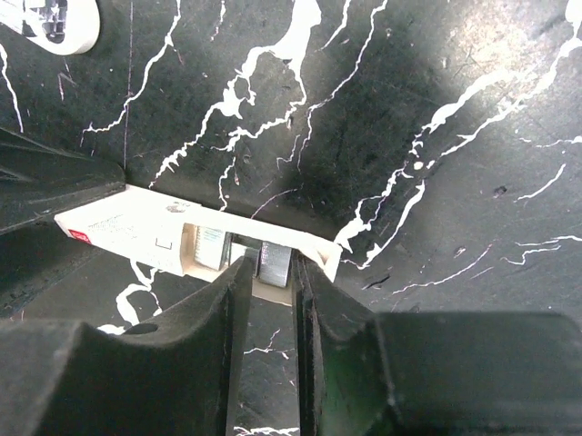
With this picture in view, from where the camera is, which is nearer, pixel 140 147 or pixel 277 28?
pixel 277 28

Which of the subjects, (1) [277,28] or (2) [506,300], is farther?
(2) [506,300]

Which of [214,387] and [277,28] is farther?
[277,28]

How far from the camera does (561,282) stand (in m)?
0.13

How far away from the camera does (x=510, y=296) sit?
13.5 centimetres

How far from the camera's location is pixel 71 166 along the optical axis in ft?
0.44

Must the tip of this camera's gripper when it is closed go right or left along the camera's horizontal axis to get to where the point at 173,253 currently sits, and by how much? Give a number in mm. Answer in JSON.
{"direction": "left", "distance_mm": 39}

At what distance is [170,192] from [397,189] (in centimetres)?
9.3

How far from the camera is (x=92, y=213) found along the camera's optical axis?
0.466 feet

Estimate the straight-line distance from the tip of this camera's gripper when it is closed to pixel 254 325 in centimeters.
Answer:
4.8

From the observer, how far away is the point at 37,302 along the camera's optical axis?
0.22 m

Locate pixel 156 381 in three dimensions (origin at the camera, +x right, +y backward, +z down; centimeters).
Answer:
(-2.0, -5.2, 2.3)

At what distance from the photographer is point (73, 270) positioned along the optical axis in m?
0.15

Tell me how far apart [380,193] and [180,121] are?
0.261 feet

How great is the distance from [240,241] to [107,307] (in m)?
0.11

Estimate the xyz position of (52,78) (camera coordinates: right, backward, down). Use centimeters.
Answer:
(-9.5, -14.1, -5.7)

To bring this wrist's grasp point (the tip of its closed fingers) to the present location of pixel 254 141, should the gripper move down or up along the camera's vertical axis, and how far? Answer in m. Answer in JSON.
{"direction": "up", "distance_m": 0.046}

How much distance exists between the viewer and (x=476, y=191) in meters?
0.12

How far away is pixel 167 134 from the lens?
0.14 metres

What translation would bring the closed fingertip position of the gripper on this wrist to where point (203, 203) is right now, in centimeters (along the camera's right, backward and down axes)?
(-2.9, -0.2, -2.4)

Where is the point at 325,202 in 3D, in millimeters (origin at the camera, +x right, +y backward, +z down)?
(13, -136, -7)

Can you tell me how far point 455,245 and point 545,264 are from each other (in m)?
0.03

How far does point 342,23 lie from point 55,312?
0.23 m

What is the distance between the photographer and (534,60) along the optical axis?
9.8 cm

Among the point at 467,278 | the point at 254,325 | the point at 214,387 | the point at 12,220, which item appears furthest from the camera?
the point at 254,325

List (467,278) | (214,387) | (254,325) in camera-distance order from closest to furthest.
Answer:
1. (214,387)
2. (467,278)
3. (254,325)

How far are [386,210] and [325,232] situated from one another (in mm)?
26
